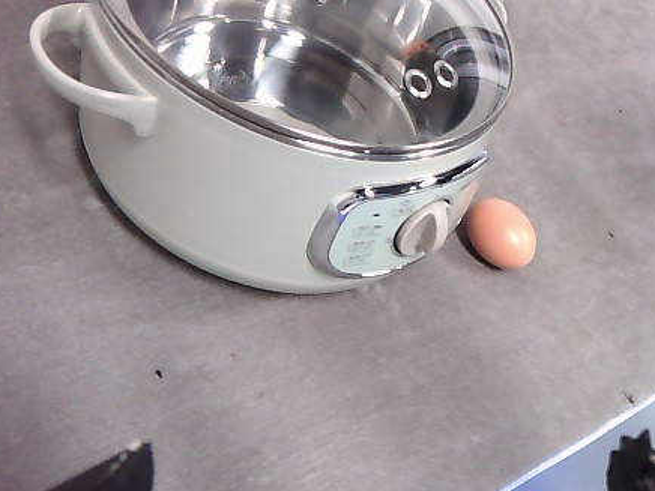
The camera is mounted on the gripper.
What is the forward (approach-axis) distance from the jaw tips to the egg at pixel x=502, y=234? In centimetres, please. 37.7
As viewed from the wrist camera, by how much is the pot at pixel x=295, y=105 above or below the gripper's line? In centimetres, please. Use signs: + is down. -4.8
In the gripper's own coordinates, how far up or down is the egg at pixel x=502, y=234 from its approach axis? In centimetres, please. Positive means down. +4.1
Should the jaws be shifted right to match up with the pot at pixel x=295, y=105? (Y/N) N.
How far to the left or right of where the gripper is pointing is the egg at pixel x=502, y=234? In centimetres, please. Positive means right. +8.6
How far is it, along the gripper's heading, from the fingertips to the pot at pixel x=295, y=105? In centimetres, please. 39.1
